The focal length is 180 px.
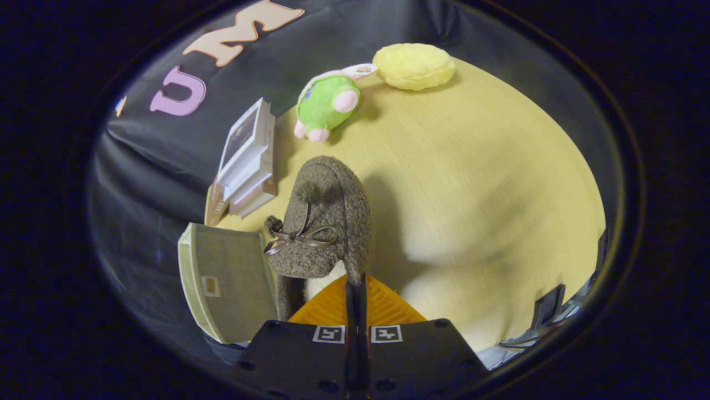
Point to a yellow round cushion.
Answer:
[413,66]

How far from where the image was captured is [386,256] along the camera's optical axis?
0.236 m

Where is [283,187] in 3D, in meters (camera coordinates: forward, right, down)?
(0.388, -0.173, -0.052)

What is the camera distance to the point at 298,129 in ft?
1.234

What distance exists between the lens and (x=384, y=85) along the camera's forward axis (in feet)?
1.150

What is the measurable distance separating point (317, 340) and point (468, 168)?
0.272m

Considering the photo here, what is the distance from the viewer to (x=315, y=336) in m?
0.060

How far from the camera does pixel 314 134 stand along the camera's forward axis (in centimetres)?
31.0

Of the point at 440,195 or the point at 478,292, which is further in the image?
the point at 440,195

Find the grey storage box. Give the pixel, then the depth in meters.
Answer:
(230, 272), 0.255 meters

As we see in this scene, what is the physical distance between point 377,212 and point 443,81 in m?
0.316

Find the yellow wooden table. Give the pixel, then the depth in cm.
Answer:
(471, 183), 21.4 cm

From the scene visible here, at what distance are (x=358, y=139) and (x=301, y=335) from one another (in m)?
0.350

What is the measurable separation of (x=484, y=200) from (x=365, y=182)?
0.183 m

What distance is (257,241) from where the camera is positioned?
356 mm

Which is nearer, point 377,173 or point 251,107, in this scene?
point 377,173

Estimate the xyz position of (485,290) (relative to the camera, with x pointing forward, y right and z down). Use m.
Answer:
(0.162, 0.155, 0.118)

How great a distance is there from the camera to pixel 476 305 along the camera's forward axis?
159 millimetres

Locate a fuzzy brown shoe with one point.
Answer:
[324, 222]

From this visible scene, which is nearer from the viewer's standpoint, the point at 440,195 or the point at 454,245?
the point at 454,245

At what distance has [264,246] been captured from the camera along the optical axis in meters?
0.360
